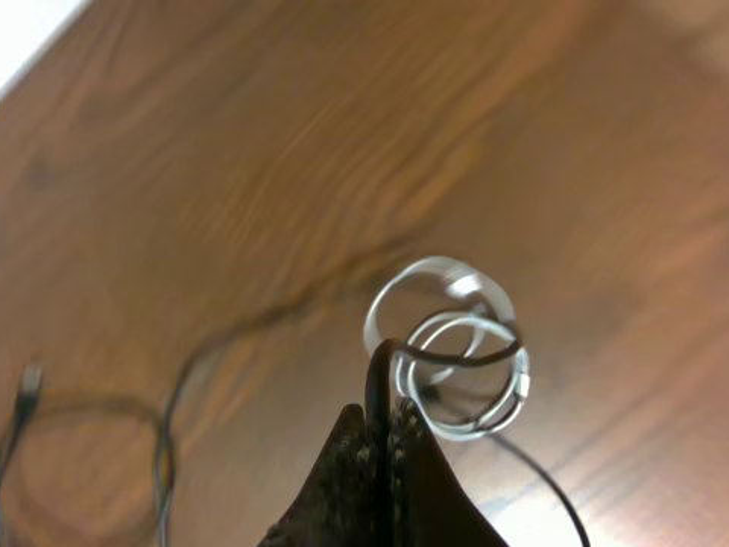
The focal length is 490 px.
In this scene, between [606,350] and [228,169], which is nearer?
[606,350]

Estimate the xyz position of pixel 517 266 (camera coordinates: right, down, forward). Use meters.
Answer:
(0.125, -0.006, 0.402)

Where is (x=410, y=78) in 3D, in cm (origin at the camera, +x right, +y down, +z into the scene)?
(3.9, -16.5, 41.4)

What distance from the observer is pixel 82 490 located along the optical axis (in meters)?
0.43

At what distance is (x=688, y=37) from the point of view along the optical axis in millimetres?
395

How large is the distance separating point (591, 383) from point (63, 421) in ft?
1.48

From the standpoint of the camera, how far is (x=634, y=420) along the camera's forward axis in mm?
392

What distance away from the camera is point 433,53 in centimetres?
41.3

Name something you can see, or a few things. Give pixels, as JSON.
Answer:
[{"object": "small coiled white cable", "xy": [450, 277]}]

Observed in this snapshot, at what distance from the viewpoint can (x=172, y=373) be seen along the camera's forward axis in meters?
0.42

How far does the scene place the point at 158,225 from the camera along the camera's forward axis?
428 millimetres

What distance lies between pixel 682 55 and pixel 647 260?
0.559ft

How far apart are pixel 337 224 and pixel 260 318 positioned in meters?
0.10

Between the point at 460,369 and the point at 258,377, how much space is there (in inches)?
6.65

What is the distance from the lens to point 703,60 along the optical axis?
0.40 m

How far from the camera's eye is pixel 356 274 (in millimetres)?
413

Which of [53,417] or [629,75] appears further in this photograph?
[53,417]
